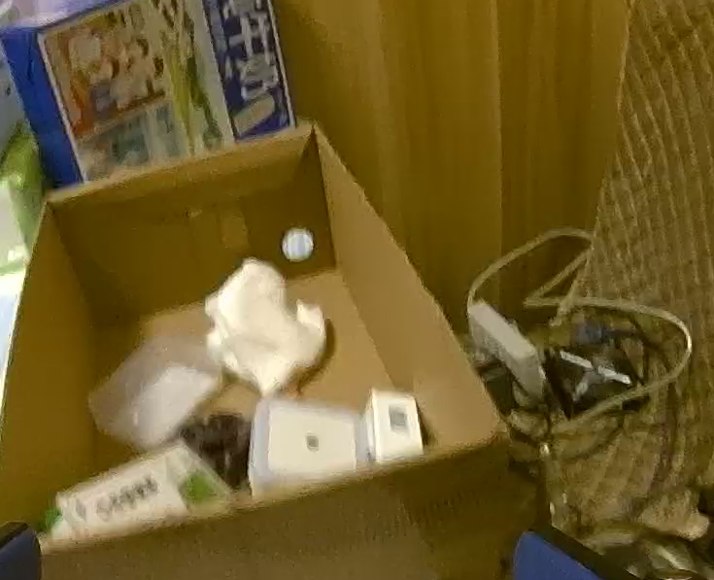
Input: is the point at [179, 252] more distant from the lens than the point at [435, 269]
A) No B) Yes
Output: A)
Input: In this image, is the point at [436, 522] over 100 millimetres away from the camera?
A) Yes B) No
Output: A)
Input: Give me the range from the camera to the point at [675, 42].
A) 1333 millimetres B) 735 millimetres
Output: B)
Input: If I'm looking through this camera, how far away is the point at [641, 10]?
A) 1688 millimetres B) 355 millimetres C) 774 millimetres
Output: C)
